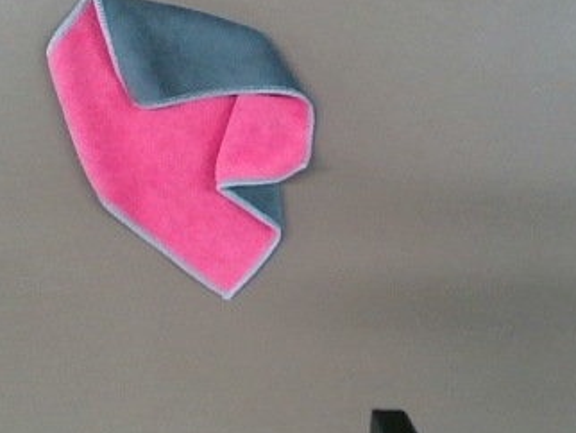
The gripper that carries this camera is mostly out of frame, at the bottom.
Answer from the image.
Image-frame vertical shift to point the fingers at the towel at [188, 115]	up
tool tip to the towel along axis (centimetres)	40.2
